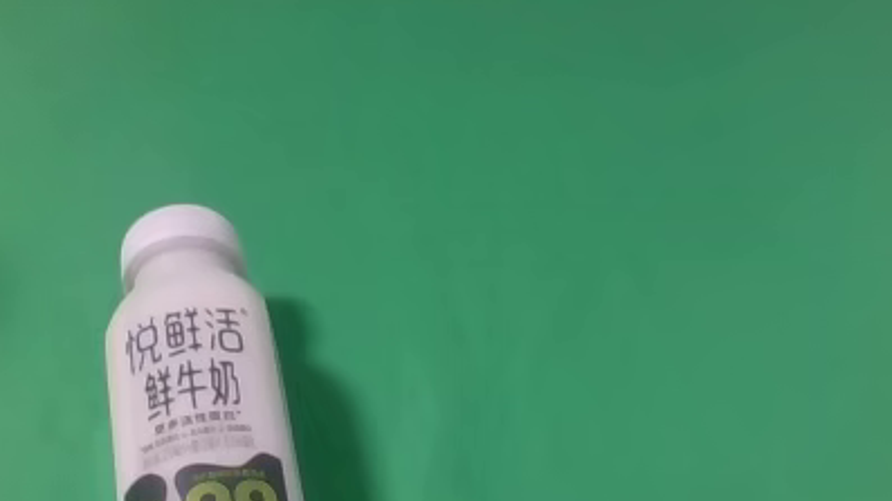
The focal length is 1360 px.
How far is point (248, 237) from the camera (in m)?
0.512
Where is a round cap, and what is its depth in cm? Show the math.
Pixel: (169, 228)
Endpoints: (121, 248), (237, 234)
Size in the image = √((237 − 121)² + (248 − 234)²) = 117 px
True size ≈ 3.8 cm
Depth = focal length × true size / size in the image = 1360 × 3.8 / 117 = 44.2 cm
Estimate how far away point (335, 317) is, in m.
0.483
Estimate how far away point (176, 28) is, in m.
0.599
